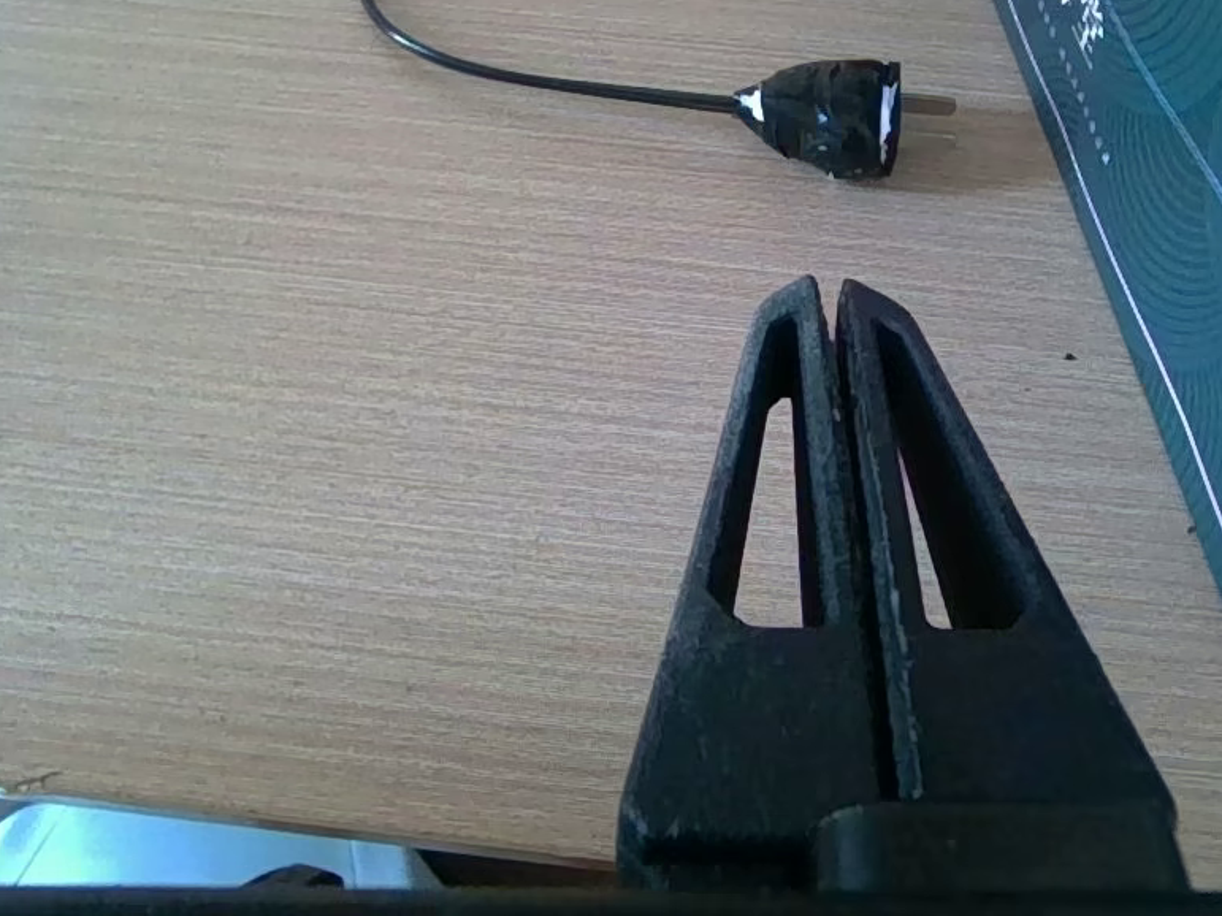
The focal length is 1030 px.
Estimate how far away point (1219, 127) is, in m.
0.201
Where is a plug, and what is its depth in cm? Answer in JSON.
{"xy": [828, 105], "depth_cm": 25.7}
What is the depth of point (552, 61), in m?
0.292
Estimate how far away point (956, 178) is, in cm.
27.5
